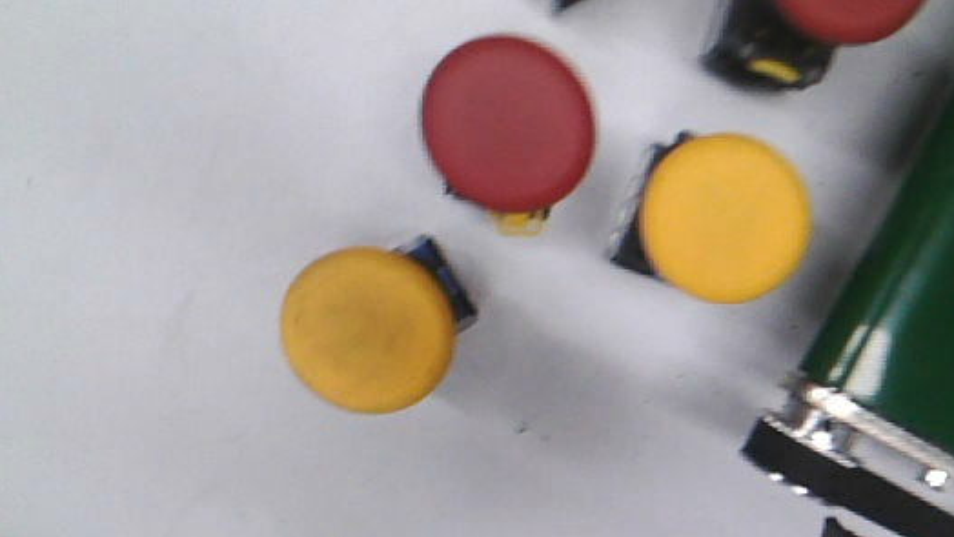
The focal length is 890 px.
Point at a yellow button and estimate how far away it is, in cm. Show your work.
Location: (368, 324)
Edge pixels: (283, 330), (454, 330)
Apparent size = 454 − 283 = 171 px
Actual size ≈ 3.7 cm
Depth = focal length × actual size / apparent size = 890 × 3.7 / 171 = 19.3 cm
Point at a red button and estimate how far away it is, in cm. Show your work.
Location: (510, 130)
Edge pixels: (508, 37), (508, 212)
Apparent size = 212 − 37 = 175 px
Actual size ≈ 3.6 cm
Depth = focal length × actual size / apparent size = 890 × 3.6 / 175 = 18.3 cm
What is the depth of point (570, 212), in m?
0.269
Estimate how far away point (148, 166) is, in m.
0.257
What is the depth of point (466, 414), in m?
0.277
